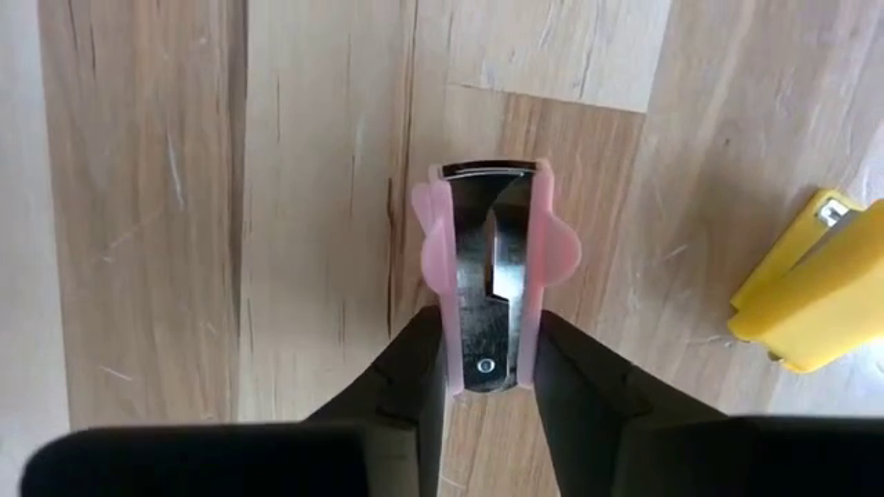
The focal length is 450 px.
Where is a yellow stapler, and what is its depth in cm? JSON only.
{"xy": [815, 282], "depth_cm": 8.3}
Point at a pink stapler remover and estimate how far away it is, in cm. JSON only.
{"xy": [492, 282], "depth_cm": 9.0}
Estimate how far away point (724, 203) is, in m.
0.095
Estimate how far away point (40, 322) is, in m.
0.098
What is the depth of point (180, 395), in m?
0.103
